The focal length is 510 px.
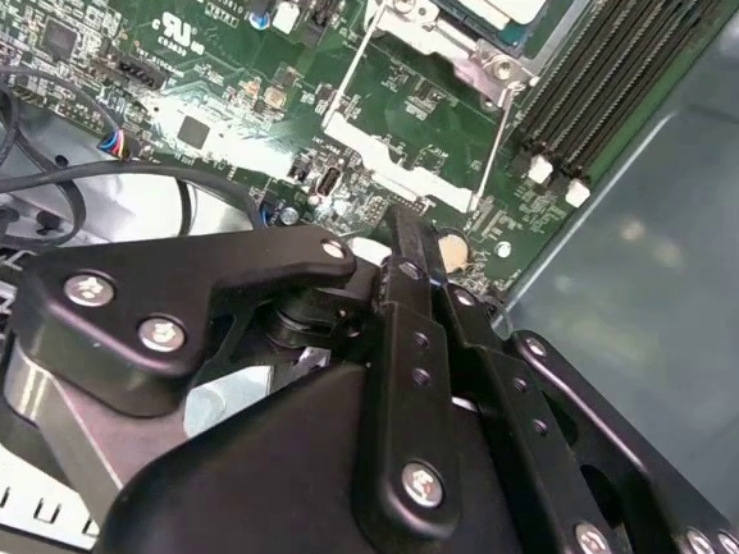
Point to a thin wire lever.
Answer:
(498,140)

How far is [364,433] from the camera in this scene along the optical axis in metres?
0.073

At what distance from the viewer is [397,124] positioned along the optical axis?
214 mm

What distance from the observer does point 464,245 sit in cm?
23.5

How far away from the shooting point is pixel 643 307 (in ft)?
0.579

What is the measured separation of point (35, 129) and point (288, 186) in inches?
4.53

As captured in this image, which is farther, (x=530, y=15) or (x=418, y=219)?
(x=530, y=15)

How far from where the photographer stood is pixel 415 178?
0.577 feet

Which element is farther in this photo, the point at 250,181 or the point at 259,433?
the point at 250,181

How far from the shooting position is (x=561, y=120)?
212 mm

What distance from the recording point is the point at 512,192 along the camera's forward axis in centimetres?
23.0

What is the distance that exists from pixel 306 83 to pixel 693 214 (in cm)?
15.3

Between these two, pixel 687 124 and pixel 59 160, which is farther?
pixel 59 160

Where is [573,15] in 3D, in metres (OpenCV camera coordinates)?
(0.079, -0.102, 0.193)

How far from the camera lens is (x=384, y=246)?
5.83 inches

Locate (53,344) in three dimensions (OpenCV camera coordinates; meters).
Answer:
(-0.041, 0.009, 0.066)

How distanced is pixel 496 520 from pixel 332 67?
7.06 inches

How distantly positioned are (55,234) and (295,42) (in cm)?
15.4
